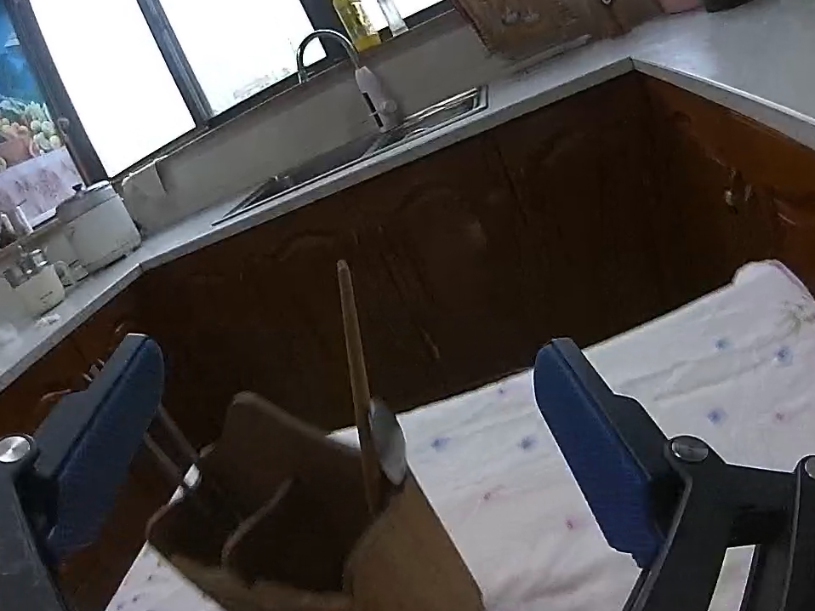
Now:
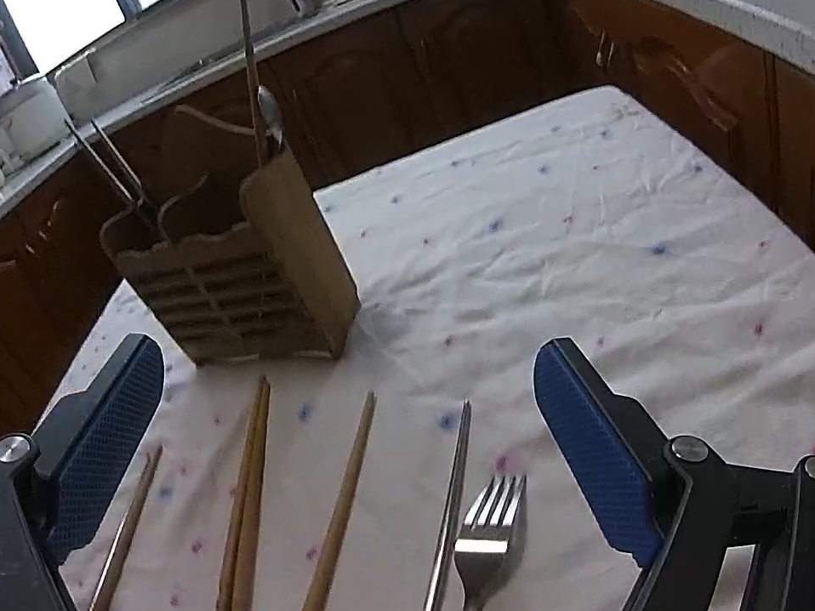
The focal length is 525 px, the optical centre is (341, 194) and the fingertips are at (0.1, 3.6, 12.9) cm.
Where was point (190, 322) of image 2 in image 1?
out of view
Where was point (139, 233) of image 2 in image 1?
[193, 530]
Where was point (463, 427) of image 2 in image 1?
out of view
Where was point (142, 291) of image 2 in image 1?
[197, 585]
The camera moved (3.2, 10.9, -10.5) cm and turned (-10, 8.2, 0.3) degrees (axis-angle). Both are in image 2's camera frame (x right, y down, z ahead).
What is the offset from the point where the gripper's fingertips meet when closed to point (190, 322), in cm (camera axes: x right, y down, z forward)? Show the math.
In image 1: out of view, so can't triangulate
Estimated depth ≈ 34.8 cm
Right of the camera ≈ -10.5 cm
Down from the camera ≈ 8.9 cm
From the fingertips = (right, down, depth) − fingertips = (-10.5, 8.9, 34.8) − (0.1, 3.6, 12.9) = (-10.6, 5.3, 21.9) cm
Between the fingers? no
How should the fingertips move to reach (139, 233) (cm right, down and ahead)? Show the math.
In image 1: (193, 530)
Lens distortion: too large to triangulate
Estimated depth ≈ 35.0 cm
Right of the camera ≈ -14.2 cm
Down from the camera ≈ 2.7 cm
From the fingertips = (right, down, depth) − fingertips = (-14.2, 2.7, 35.0) − (0.1, 3.6, 12.9) = (-14.3, -0.9, 22.1) cm
Between the fingers? no
